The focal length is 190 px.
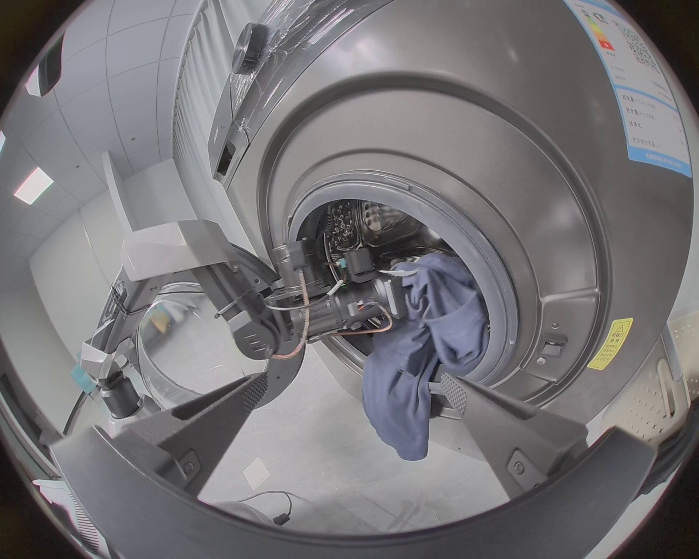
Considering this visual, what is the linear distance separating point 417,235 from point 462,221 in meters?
0.367

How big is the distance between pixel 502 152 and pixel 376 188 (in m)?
0.088

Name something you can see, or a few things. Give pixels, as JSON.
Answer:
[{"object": "garment", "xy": [430, 342]}]

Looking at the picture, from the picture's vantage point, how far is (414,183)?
117mm

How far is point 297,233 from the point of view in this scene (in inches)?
9.59

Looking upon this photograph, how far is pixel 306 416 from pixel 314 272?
63.2cm

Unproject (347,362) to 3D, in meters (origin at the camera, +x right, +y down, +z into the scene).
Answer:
(-0.004, 0.186, 0.400)

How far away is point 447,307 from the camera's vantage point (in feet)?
0.626

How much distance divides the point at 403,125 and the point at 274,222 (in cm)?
23.8

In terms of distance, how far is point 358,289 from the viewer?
23.8 centimetres

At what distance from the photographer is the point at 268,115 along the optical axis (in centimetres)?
14.4

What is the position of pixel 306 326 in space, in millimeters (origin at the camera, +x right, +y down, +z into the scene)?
(-52, 57, 221)

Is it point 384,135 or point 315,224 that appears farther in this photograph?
point 315,224

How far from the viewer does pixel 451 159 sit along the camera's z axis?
0.094m

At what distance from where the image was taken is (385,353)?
0.288 m

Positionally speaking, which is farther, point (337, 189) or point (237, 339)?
point (237, 339)

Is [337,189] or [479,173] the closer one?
[479,173]

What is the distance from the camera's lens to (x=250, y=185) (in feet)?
0.815
